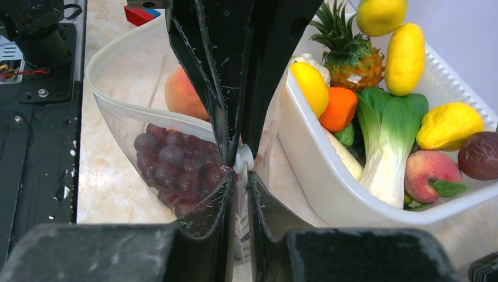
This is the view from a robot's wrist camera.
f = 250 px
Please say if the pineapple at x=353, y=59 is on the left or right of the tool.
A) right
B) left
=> A)
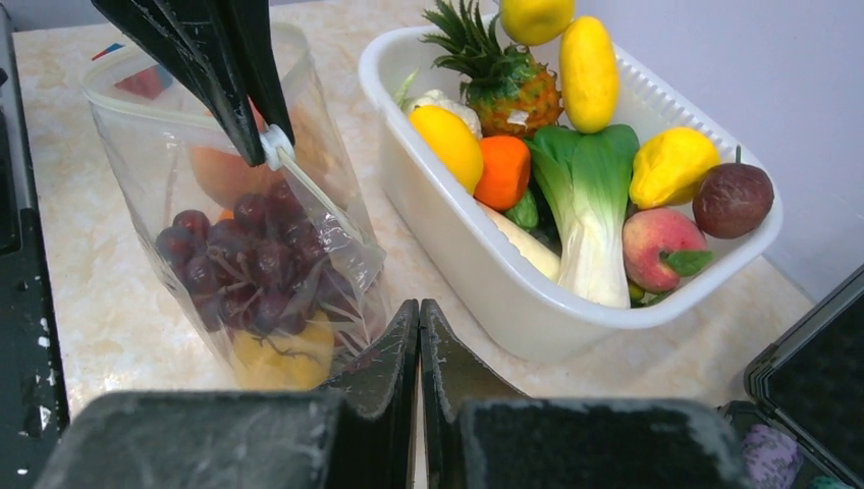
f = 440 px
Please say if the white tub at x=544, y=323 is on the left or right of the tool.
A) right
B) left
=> A)
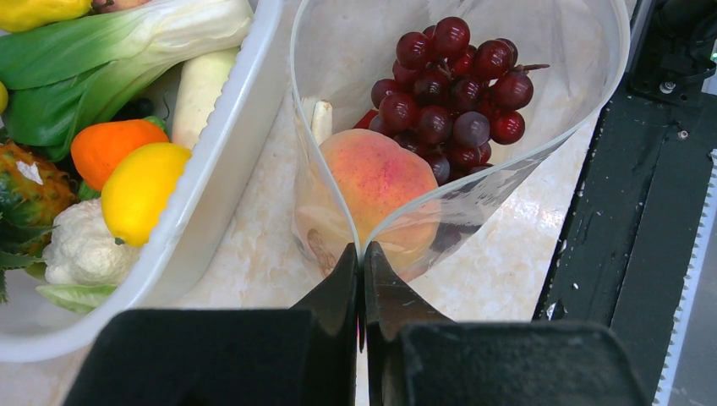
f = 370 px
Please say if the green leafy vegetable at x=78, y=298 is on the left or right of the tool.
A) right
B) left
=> B)
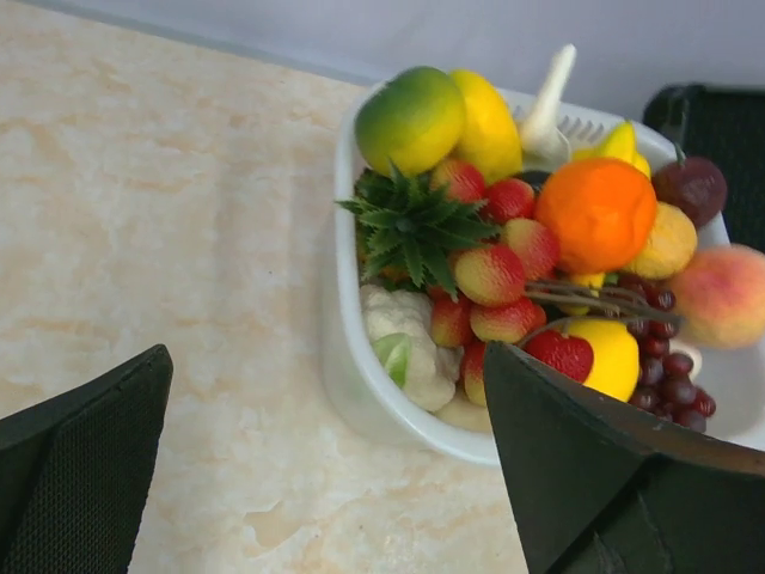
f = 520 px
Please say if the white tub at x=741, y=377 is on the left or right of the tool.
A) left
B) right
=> B)
